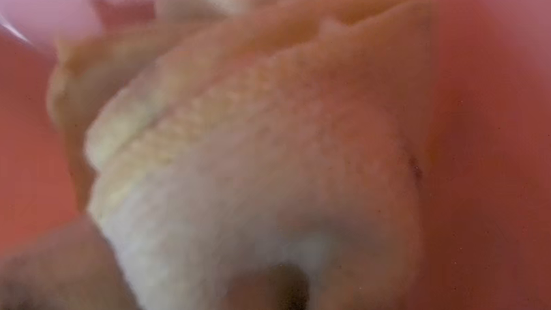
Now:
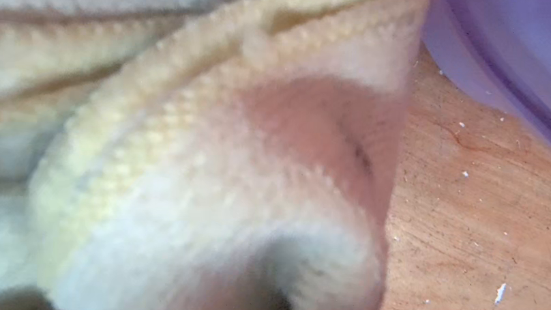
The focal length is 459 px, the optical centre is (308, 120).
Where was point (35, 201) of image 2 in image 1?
moved
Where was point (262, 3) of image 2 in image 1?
moved
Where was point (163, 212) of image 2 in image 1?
moved
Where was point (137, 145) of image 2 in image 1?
moved
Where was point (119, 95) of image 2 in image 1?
moved
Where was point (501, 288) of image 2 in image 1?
out of view
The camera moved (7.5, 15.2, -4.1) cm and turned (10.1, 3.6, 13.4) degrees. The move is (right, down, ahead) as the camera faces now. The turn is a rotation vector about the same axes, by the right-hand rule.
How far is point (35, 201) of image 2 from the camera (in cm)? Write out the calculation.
Match in image 1: it moved, so can't triangulate
Estimated depth ≈ 6.0 cm
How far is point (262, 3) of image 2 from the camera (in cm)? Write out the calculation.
Match in image 1: it moved, so can't triangulate
Estimated depth ≈ 6.3 cm
